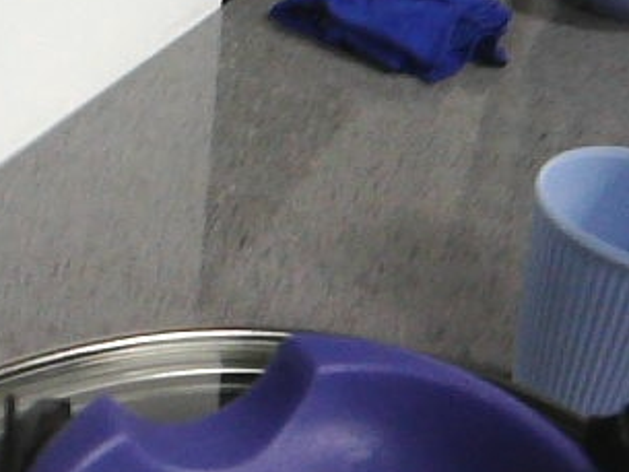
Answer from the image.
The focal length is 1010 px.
the spot at 627,425 compared to the spot at 250,186, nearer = spot at 627,425
true distance the spot at 627,425 to the spot at 460,279 (millimetres) = 393
d(the spot at 52,281, the spot at 302,104) (millimetres) = 236
dist the spot at 432,435 to the spot at 250,186 (millimetres) = 444
the spot at 462,7 z-depth (millimetres) = 734
nearest to cam (the spot at 460,279|the spot at 302,104) = spot at 460,279
